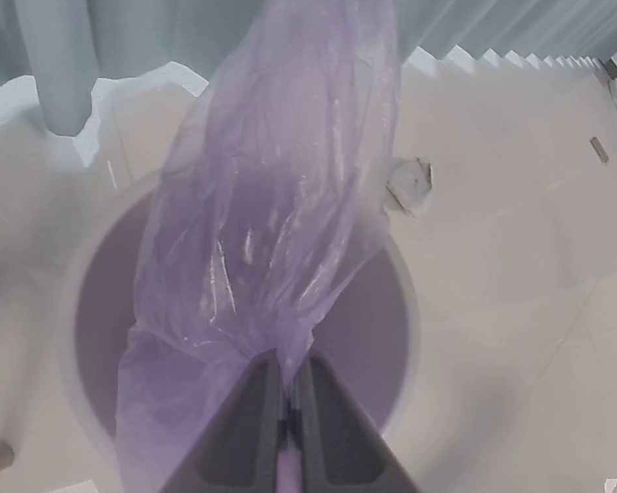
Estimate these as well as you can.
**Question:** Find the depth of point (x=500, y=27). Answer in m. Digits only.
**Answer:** 0.695

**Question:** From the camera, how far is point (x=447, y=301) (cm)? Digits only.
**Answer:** 56.9

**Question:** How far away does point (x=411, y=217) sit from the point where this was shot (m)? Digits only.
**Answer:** 0.590

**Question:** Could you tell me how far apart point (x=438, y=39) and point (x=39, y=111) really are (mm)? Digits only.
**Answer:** 808

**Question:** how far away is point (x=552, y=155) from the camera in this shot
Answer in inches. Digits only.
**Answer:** 34.6

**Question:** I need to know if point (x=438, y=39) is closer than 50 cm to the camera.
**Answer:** no

